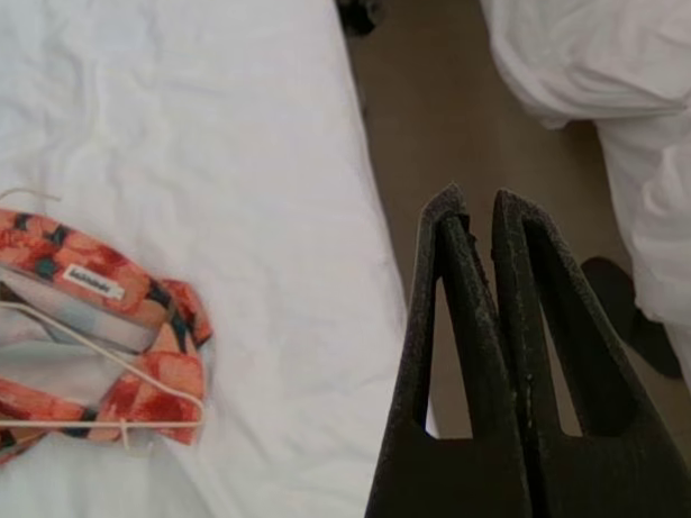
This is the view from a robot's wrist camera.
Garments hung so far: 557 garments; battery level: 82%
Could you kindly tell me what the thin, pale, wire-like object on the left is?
A clothes hanger
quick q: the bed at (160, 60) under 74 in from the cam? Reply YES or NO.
YES
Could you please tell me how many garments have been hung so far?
557 garments
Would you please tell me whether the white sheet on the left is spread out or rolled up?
The white sheet is spread out, with some wrinkles.
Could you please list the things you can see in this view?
I can see a floral garment, a clothes hanger, white bedding, a brownish floor, dark footwear and black gripper fingers.
